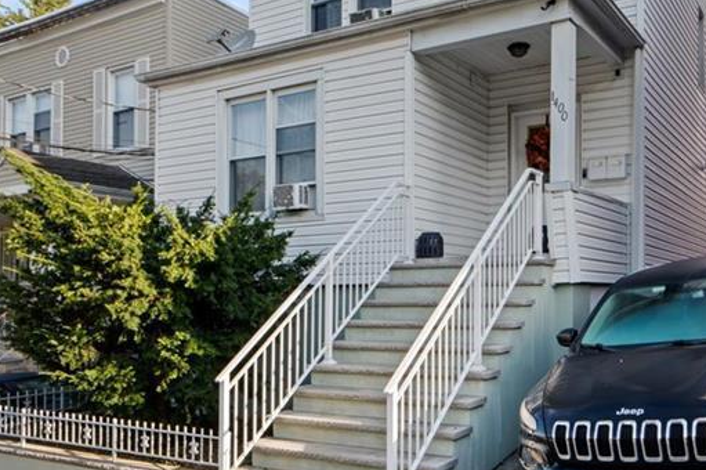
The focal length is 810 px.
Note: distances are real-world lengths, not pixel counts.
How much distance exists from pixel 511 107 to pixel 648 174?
208cm

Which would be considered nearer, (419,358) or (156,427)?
(419,358)

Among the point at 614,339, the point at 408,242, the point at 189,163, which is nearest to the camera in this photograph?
the point at 614,339

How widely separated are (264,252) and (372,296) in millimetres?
1234

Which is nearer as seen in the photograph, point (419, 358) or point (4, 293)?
point (419, 358)

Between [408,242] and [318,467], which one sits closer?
[318,467]

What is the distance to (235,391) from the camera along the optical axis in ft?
22.4

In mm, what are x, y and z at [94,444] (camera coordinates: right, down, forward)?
(-2361, 1931, 8058)

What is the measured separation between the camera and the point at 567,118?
26.3ft

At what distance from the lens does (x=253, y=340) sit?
6711mm

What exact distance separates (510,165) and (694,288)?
18.1ft

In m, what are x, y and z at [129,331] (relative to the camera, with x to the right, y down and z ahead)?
(-2.01, 0.86, 7.81)

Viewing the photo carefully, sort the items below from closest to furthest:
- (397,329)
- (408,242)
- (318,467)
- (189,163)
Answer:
1. (318,467)
2. (397,329)
3. (408,242)
4. (189,163)

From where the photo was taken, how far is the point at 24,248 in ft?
26.1

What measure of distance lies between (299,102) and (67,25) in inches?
392

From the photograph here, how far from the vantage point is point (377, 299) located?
26.6 ft

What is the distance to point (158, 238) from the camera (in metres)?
8.07

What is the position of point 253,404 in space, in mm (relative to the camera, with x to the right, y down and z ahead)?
(-780, 1367, 6843)

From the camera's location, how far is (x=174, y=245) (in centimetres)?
787

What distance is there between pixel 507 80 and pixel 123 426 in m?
6.26

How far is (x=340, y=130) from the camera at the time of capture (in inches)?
395

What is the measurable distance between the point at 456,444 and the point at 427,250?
3597 millimetres

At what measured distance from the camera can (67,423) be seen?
8410 mm
